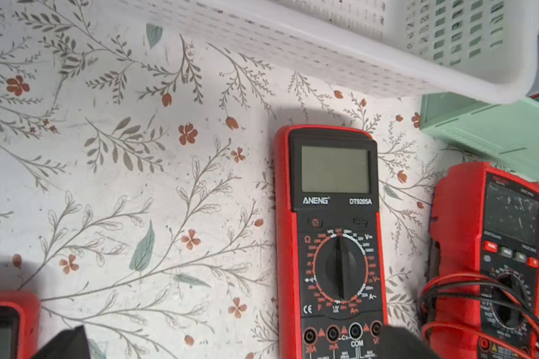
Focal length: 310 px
viewer distance to the red multimeter located at [333, 256]:
24.1 centimetres.
hand lateral shift for the red multimeter located at [333, 256]:
Right 8.2 centimetres.
